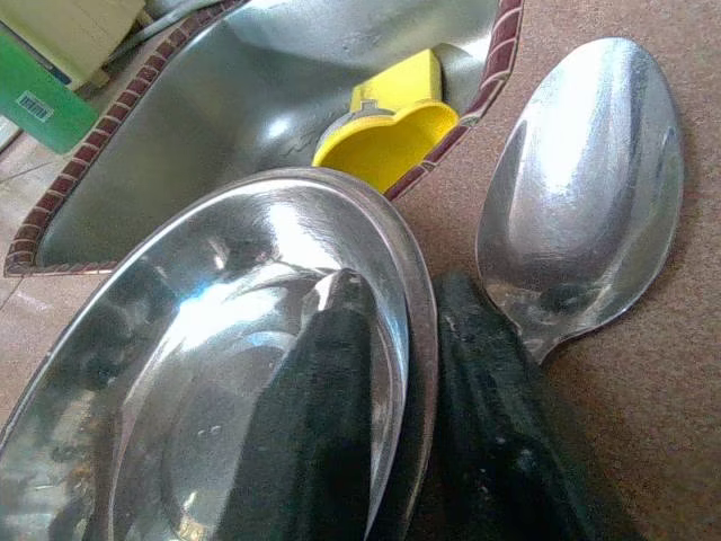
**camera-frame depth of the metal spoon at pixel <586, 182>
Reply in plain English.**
Looking through the camera, the metal spoon at pixel <586, 182> is about 10.6 centimetres away.

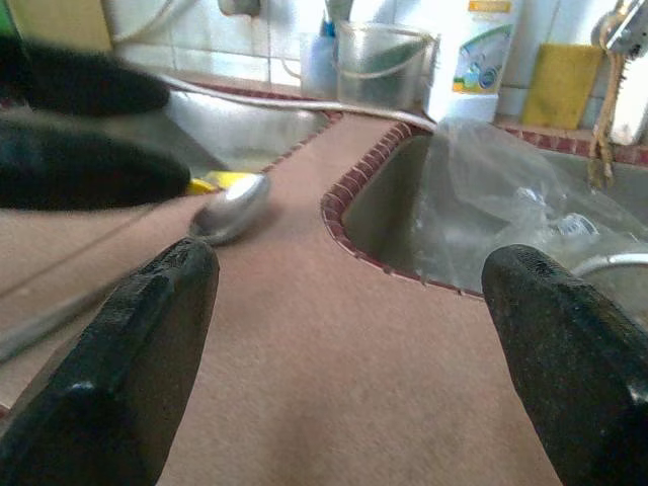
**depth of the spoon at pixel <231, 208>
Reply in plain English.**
Looking through the camera, the spoon at pixel <231, 208> is about 25.6 centimetres away.

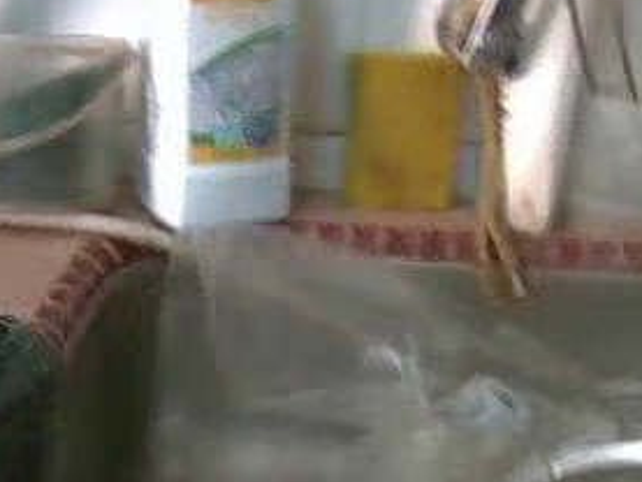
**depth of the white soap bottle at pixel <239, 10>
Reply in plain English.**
Looking through the camera, the white soap bottle at pixel <239, 10> is about 47.7 centimetres away.

